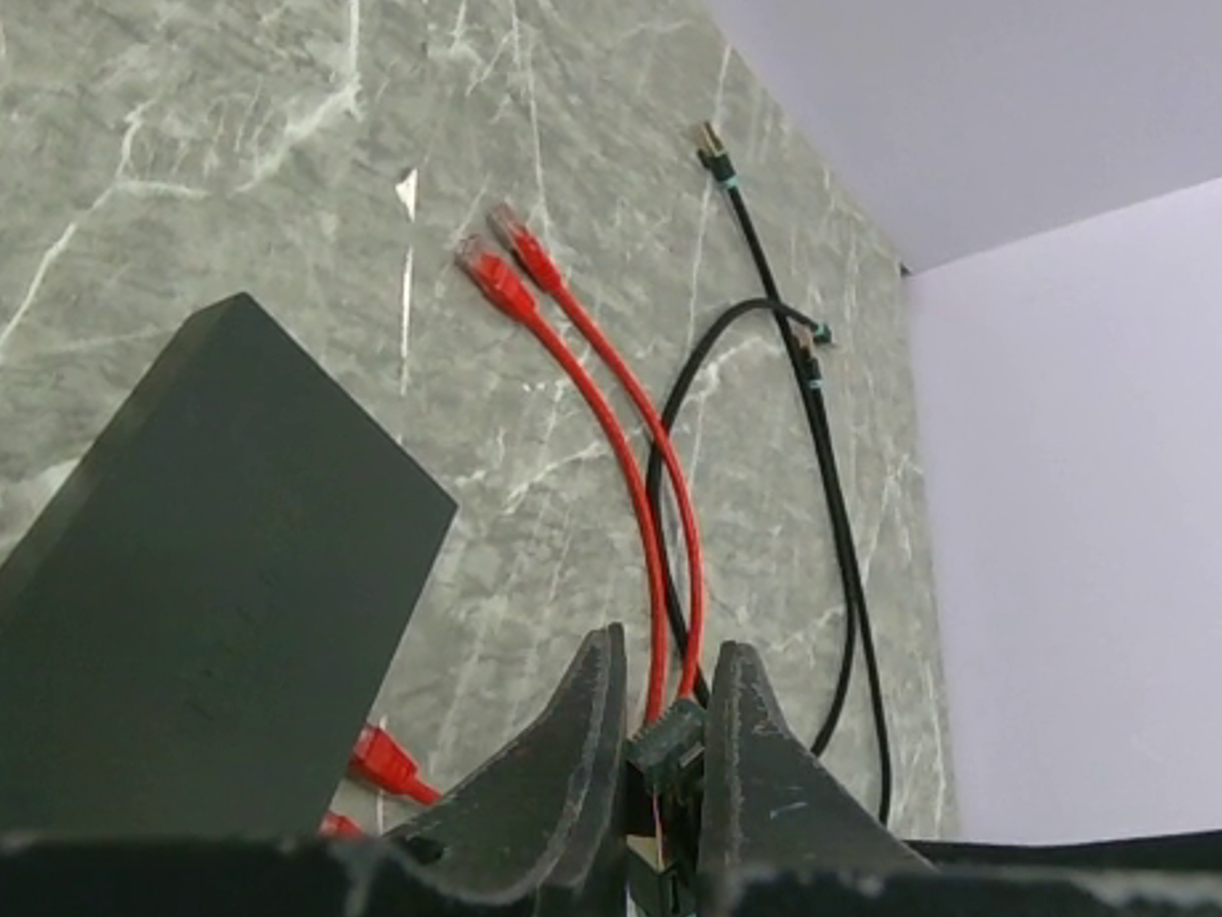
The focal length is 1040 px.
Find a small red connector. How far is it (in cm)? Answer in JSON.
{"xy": [508, 229], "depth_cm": 44.5}
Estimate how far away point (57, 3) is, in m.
0.291
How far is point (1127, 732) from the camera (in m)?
0.828
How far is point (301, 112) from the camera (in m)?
0.363
